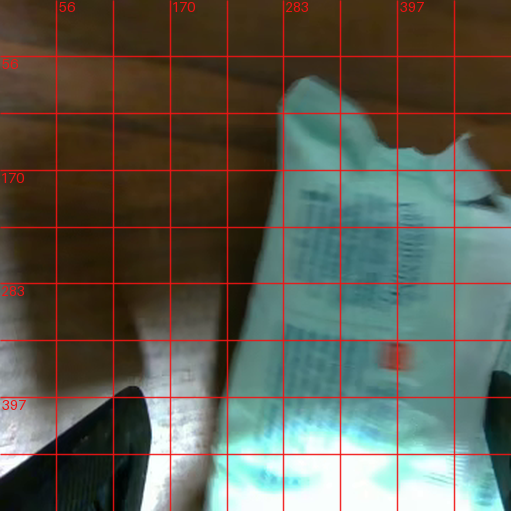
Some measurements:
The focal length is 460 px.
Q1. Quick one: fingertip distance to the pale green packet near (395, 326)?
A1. Roughly 0.027 meters.

